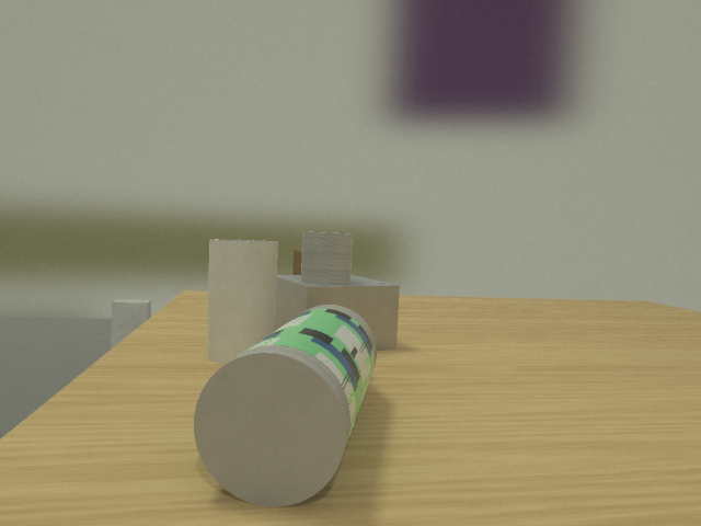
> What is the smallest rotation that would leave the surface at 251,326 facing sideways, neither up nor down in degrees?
0
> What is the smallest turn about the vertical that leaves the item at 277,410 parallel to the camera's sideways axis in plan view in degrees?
82
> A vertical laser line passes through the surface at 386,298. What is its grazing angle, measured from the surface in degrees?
0
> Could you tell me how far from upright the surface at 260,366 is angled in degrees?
0
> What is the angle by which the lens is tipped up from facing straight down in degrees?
86
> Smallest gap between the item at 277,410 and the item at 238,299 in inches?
2.2
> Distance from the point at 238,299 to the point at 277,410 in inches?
9.1
